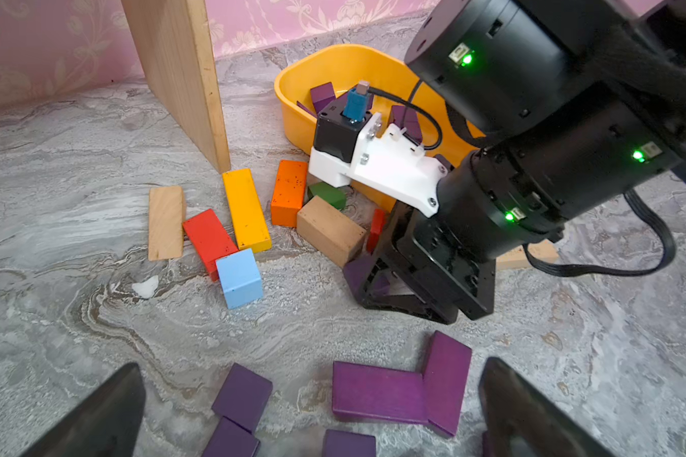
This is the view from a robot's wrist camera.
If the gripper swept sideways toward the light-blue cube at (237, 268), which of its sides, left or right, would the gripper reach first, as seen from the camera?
right

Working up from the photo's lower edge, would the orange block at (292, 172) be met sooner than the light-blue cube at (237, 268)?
no

